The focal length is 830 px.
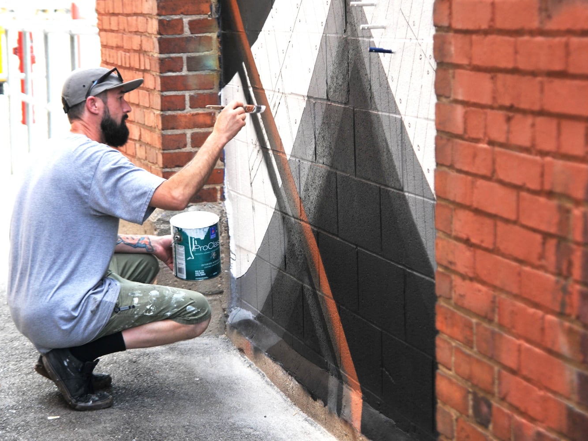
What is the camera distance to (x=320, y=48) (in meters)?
3.54

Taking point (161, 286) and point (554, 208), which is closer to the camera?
point (554, 208)

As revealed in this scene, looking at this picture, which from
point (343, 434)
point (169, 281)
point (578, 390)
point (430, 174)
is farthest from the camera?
point (169, 281)

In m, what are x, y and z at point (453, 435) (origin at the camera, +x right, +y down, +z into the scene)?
(0.47, 0.63, 2.42)

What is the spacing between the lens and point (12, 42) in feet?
32.8

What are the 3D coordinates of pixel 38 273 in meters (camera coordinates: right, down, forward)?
(-1.15, 0.24, 3.72)

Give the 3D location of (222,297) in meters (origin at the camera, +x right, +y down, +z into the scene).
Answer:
(-0.43, 0.46, 4.97)

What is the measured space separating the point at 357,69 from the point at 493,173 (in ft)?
4.26

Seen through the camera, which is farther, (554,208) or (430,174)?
(430,174)

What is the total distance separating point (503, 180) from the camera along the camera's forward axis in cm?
205

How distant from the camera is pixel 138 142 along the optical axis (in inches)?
203

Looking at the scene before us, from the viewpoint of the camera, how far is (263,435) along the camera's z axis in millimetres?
3676

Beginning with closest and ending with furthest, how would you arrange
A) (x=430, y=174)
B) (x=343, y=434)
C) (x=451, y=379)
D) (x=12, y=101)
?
1. (x=451, y=379)
2. (x=430, y=174)
3. (x=343, y=434)
4. (x=12, y=101)

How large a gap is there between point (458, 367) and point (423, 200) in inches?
30.5

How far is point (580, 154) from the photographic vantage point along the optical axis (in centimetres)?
181

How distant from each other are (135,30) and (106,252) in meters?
1.69

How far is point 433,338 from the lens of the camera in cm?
296

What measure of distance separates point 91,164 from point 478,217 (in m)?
2.05

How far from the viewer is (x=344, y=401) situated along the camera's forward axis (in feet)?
12.0

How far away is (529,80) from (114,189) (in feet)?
7.15

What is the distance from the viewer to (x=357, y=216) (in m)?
3.42

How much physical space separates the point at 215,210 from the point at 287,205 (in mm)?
885

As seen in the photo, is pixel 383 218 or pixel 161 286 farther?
pixel 161 286
